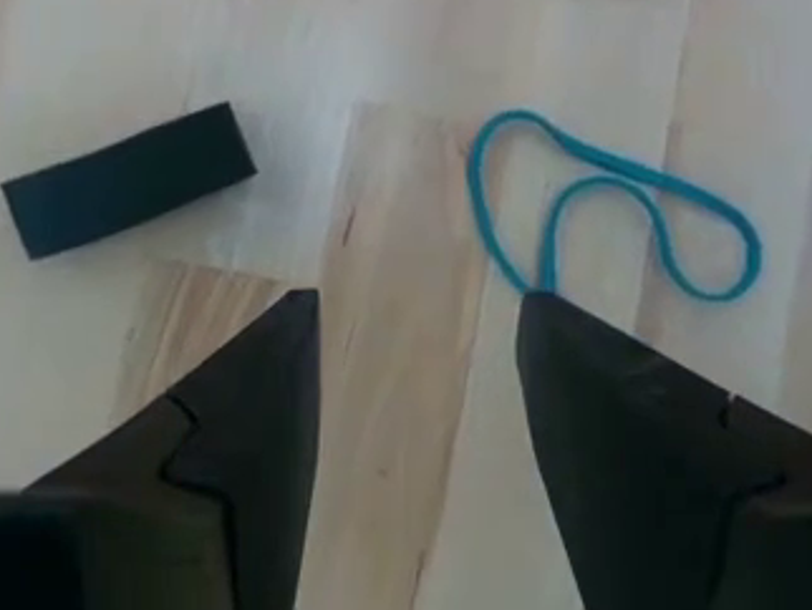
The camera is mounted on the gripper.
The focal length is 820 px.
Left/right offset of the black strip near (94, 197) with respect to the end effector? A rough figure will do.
7 centimeters left to line up with the black strip near (94, 197).
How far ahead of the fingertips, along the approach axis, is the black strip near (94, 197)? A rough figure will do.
7 centimeters ahead.
